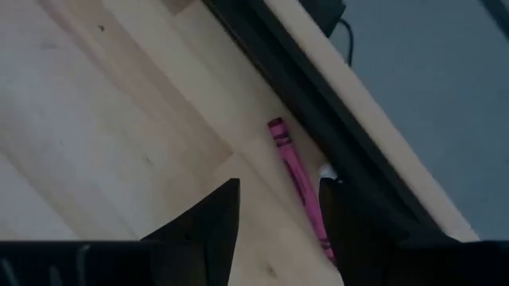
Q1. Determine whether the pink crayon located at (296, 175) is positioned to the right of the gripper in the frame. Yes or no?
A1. yes

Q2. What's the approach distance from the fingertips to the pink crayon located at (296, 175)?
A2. 1.2 inches

